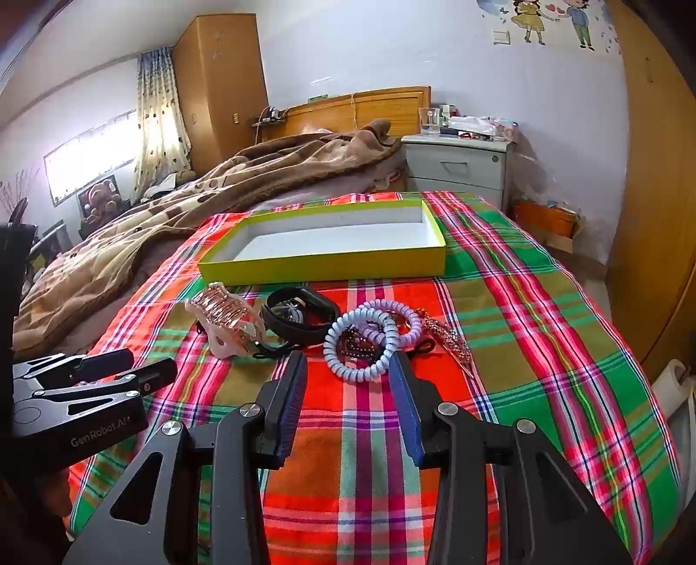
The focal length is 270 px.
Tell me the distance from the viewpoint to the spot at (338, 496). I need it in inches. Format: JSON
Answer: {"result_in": 4.4}
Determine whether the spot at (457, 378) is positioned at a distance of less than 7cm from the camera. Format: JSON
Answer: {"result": false}
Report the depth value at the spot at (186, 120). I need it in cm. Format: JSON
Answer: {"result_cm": 180.6}
